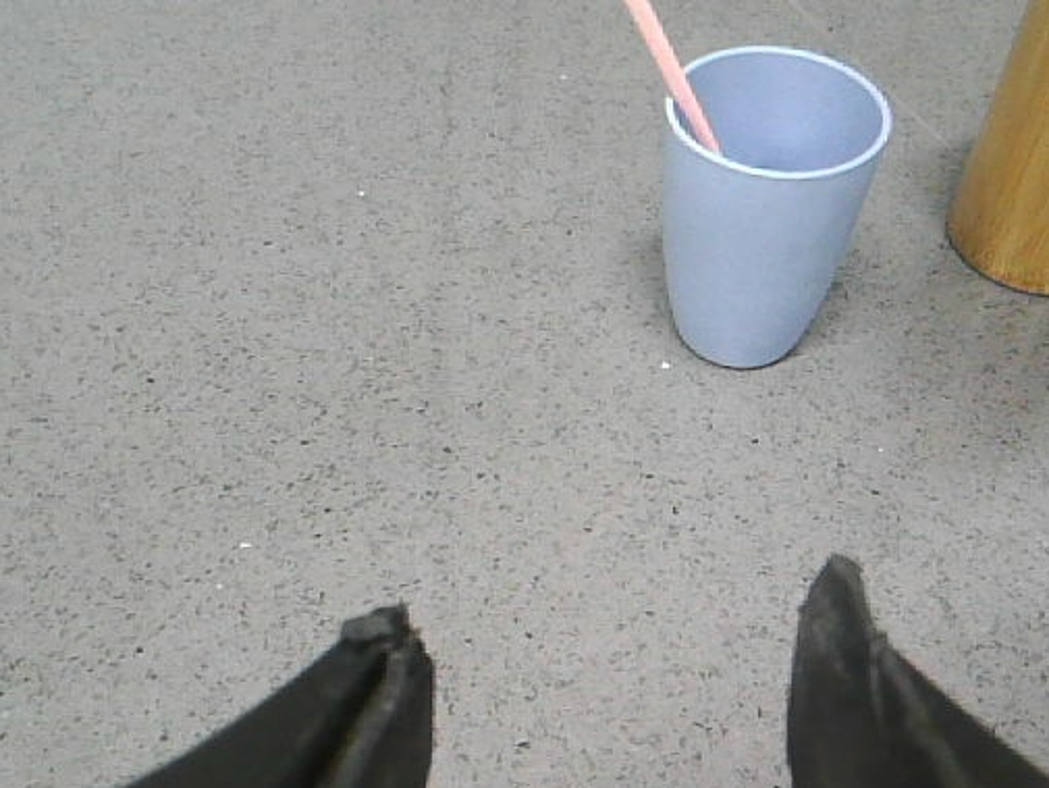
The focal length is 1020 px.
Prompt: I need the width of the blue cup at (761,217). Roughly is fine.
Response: 7 cm

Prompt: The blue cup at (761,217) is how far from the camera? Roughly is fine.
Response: 34 cm

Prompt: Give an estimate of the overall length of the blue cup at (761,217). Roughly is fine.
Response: 12 cm

